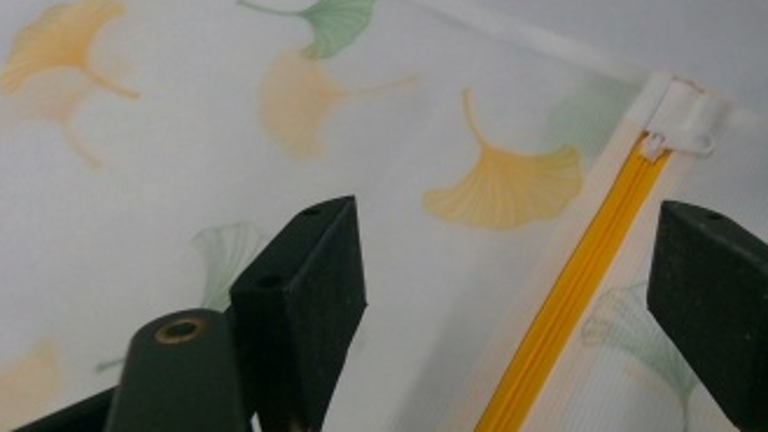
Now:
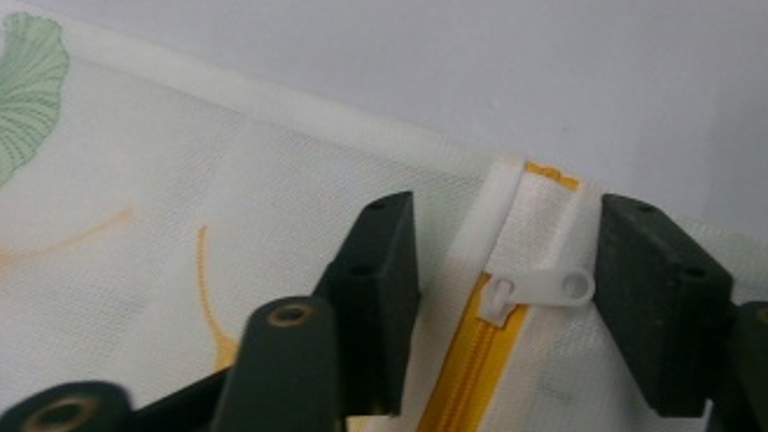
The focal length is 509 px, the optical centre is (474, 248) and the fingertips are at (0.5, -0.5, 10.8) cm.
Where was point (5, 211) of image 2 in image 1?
[337, 68]
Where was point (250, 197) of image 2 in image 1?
[496, 77]
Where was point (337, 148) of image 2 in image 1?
[549, 60]
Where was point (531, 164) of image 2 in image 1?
[677, 76]
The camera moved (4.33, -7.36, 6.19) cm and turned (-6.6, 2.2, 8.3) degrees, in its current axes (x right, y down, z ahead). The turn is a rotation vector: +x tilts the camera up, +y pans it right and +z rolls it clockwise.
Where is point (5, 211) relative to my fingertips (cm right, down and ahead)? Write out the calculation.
Match in image 1: (337, 68)
Lens distortion: small
Without the rotation = (337, 68) rotated by (6.6, -2.2, -8.3) degrees = (278, 21)
Disparity in x = 278 − 5 = 273 px
Pixels from centre = 278 − 474 = -196 px
Depth = (focal length × move right − pixels from centre × move ahead) / disparity = (509 × 4.33 − (-196) × 6.19) / 273 = (2203.97 − (-1213.24)) / 273 = 3417.21 / 273 = 12.5 cm
Right of the camera = (x − centre x) × depth / focal length = (5 − 474) × 12.5 / 509 = -11.5 cm
Down from the camera = (y − centre y) × depth / focal length = (211 − 248) × 12.5 / 509 = -0.9 cm
Offset = (right, down, depth) − fingertips = (-11.5, -0.9, 12.5) − (0.5, -0.5, 10.8) = (-12.0, -0.4, 1.7) cm
Between the fingers? no
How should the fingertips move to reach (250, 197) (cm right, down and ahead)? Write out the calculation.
Match in image 1: (496, 77)
Lens distortion: small
Without the rotation = (496, 77) rotated by (6.6, -2.2, -8.3) degrees = (447, 9)
Disparity in x = 447 − 250 = 197 px
Pixels from centre = 447 − 474 = -27 px
Depth = (focal length × move right − pixels from centre × move ahead) / disparity = (509 × 4.33 − (-27) × 6.19) / 197 = (2203.97 − (-167.13)) / 197 = 2371.1 / 197 = 12.0 cm
Right of the camera = (x − centre x) × depth / focal length = (250 − 474) × 12.0 / 509 = -5.3 cm
Down from the camera = (y − centre y) × depth / focal length = (197 − 248) × 12.0 / 509 = -1.2 cm
Offset = (right, down, depth) − fingertips = (-5.3, -1.2, 12.0) − (0.5, -0.5, 10.8) = (-5.8, -0.7, 1.2) cm
Between the fingers? no
